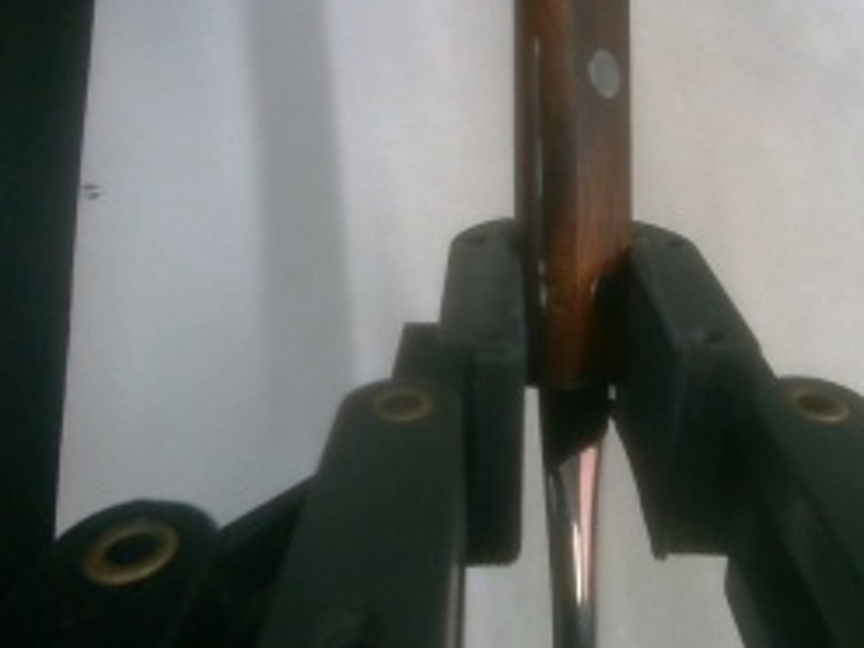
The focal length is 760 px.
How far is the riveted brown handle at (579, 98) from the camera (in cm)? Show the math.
True span ≈ 1.2 cm
Edge pixels: (515, 100), (627, 98)
Span in the image = √((627 − 515)² + (100 − 98)²) = 112 px
Distance = focal length × true span / span in the image = 760 × 1.2 / 112 = 8.1 cm
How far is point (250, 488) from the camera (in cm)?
12.8
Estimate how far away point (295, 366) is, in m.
0.137
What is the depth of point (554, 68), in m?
0.080
